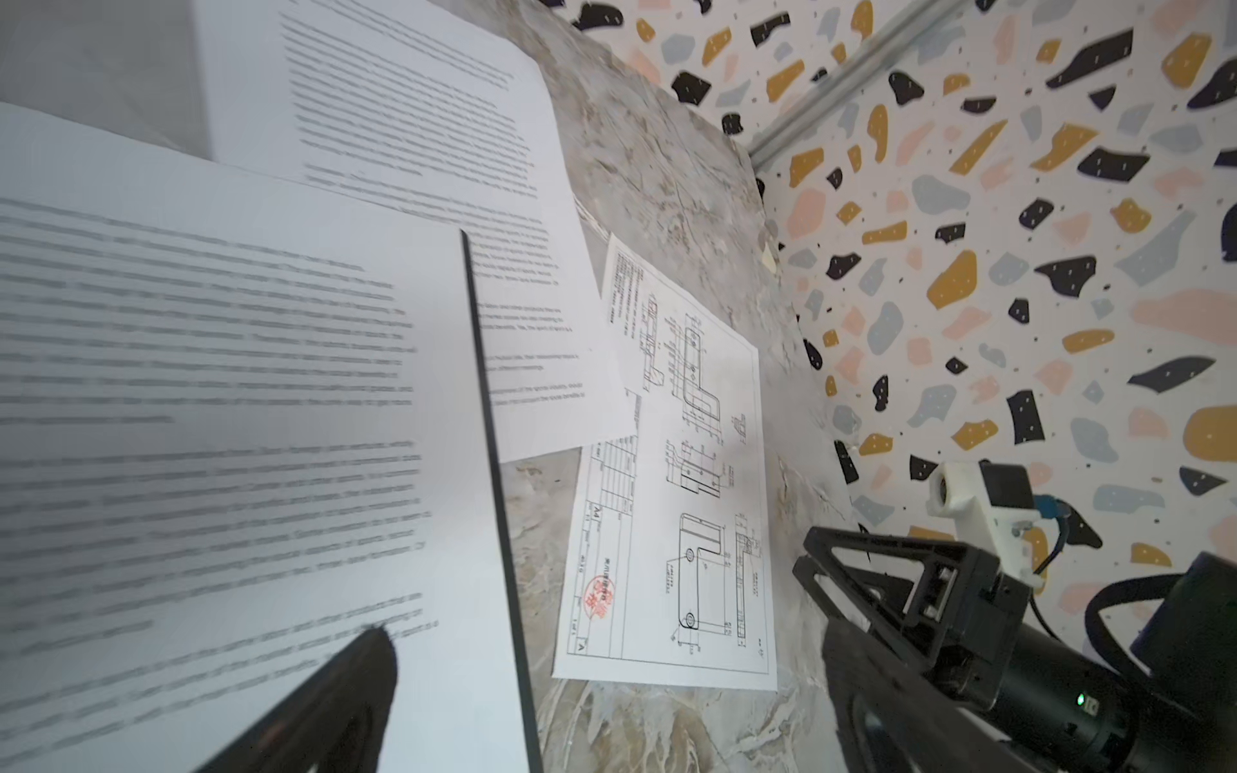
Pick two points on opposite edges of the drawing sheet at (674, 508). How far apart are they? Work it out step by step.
Actual span ~ 29.2 cm
Endpoints: (664, 684), (687, 293)
Span in pixels = sqrt((687 - 664)**2 + (684 - 293)**2) = 392 px
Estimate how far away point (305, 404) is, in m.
0.182
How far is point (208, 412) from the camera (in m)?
0.161
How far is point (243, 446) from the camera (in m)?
0.165
